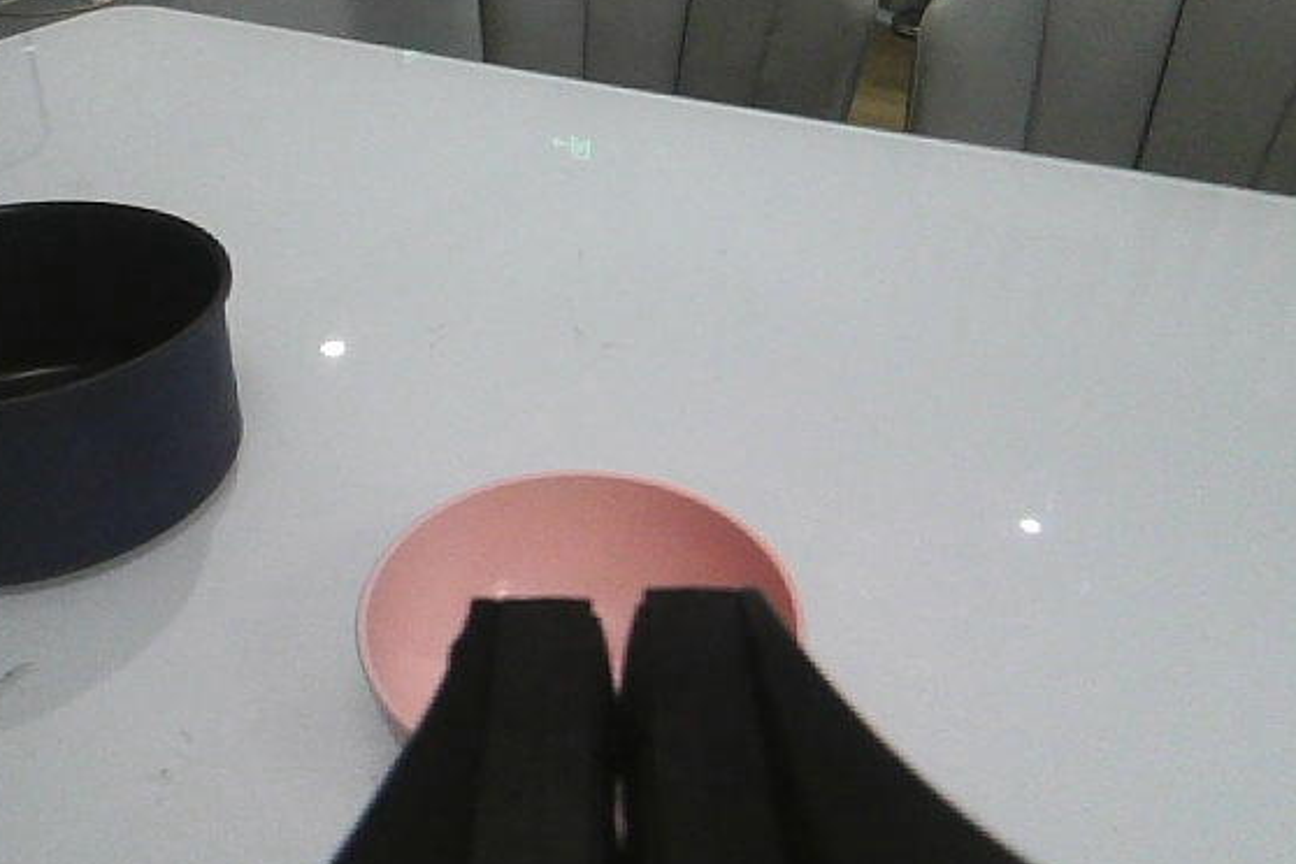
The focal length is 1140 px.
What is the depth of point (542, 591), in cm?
40.2
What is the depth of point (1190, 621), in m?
0.433
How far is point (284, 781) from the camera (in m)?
0.361
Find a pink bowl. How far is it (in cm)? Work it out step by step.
Pixel: (593, 535)
Endpoints: (359, 631), (748, 532)
Span in pixels = sqrt((748 - 359)**2 + (631 - 532)**2) = 401 px
Physical span ~ 13.3 cm
Distance = focal length * physical span / span in pixels = 1140 * 13.3 / 401 = 37.8 cm
